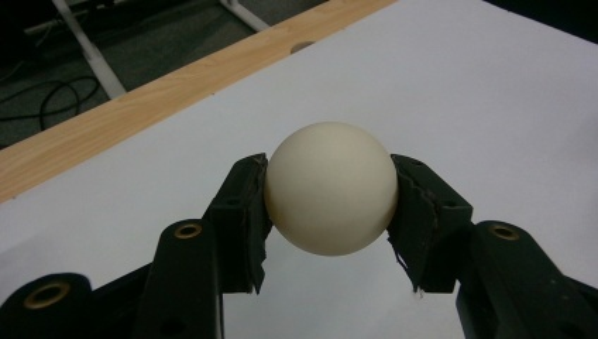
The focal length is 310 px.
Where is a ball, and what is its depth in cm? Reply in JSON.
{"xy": [330, 187], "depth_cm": 7.1}
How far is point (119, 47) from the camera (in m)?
1.545
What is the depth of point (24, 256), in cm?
22.9
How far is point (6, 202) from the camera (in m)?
0.257
